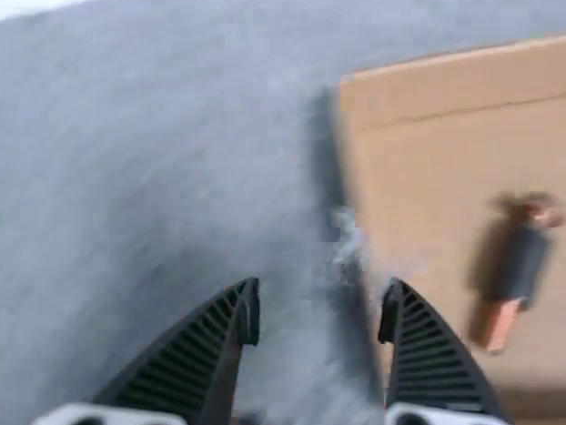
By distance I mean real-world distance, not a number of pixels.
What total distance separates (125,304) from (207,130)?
10.9 cm

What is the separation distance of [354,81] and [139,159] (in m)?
0.138

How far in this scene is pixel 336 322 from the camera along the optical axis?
19.2 cm

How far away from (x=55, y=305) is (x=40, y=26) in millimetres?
225

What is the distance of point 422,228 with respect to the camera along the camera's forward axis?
197 millimetres

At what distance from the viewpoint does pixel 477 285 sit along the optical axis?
182mm

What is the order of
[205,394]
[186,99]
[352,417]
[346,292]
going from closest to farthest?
[205,394] < [352,417] < [346,292] < [186,99]

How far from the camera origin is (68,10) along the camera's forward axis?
0.321 m

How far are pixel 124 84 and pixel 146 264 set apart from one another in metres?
0.130

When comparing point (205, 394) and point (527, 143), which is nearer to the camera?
point (205, 394)

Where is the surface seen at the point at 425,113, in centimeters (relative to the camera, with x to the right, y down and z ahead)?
(7.6, -5.3, 21.7)

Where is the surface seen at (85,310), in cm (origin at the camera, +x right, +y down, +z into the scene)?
(-10.5, 5.2, 22.2)

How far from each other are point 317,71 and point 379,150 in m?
0.068

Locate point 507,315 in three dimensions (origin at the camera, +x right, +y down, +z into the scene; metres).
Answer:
(0.092, 0.042, 0.167)

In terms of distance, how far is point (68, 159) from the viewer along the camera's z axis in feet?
0.867

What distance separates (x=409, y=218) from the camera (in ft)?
0.656

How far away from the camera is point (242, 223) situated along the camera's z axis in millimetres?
221

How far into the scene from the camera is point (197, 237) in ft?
0.733

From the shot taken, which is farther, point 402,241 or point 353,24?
point 353,24

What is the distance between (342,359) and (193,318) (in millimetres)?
102

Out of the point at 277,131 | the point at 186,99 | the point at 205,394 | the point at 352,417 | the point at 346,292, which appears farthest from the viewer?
the point at 186,99

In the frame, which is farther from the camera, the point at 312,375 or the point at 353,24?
the point at 353,24

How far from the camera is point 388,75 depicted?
0.190 metres
